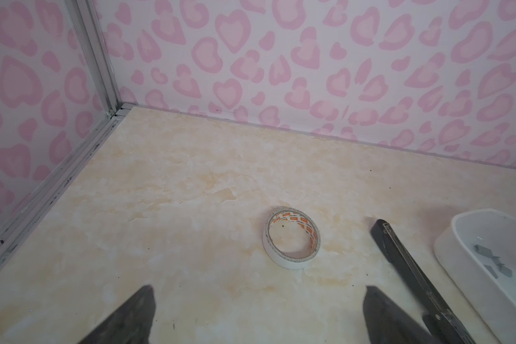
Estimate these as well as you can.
The tape roll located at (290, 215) is positioned to the gripper's right.
To be level with the tape roll, the gripper must still advance 251 mm.
